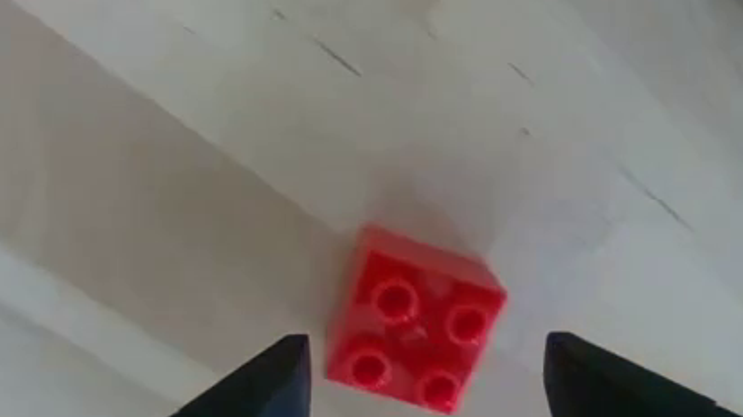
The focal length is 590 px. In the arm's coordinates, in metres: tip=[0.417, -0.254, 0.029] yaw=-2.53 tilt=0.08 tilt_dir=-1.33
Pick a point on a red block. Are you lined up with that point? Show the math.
Red block: pixel (414, 340)
Where the gripper would land: (430, 324)
Gap right in the picture ≈ -0.004 m
Gap up in the picture ≈ -0.004 m
Picture right, in the arm's axes = (cos(yaw), sin(yaw)) = (cos(-2.53), sin(-2.53)) = (-0.819, -0.574)
Picture up, in the arm's axes = (-sin(yaw), cos(yaw)) = (0.574, -0.819)
Move = gap right × picture right + gap up × picture up = -0.004 × (-0.819, -0.574) + (-0.004) × (0.574, -0.819) = (0.001, 0.006) m
New position = tip + move = (0.417, -0.254) + (0.001, 0.006) = (0.418, -0.248) m
Length of the move = √(0.001² + 0.006²) = 0.006 m
Lined up (within 0.02 m)? 0.006 < 0.02, so yes
